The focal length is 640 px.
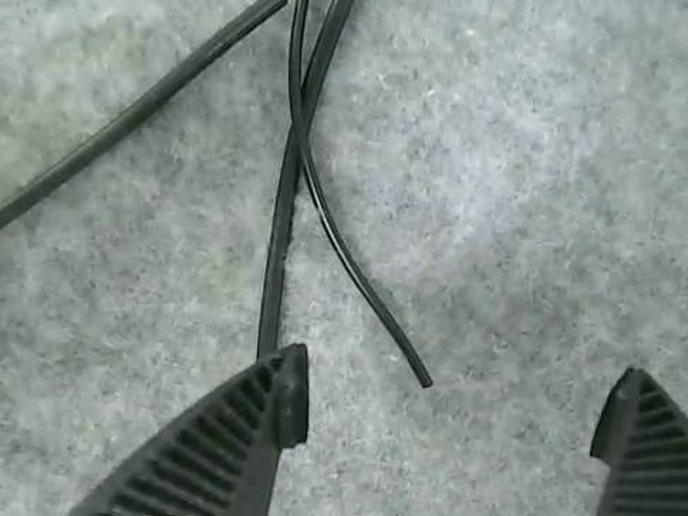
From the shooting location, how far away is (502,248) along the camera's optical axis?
7.43 inches

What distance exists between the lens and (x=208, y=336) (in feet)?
0.597

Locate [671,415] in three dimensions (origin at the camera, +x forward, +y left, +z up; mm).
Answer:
(107, -54, -26)

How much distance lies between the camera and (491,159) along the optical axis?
0.620 feet

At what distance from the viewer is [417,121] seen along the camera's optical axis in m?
0.187

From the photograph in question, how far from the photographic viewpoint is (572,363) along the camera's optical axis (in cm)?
19.0

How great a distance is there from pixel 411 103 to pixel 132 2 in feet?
0.274

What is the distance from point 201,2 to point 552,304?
133 millimetres

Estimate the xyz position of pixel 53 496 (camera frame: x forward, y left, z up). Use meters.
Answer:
(0.178, 0.080, -0.066)

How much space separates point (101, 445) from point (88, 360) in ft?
0.078

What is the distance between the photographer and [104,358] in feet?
0.589

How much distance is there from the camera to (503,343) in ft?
0.618

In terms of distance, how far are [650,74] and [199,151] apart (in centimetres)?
13.5

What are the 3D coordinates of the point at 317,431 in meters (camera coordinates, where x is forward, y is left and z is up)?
(0.184, 0.007, -0.049)

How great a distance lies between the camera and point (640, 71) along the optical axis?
0.194 m

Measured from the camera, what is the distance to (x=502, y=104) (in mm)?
190

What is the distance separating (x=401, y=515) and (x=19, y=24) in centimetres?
17.6

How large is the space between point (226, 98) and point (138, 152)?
1.14 inches
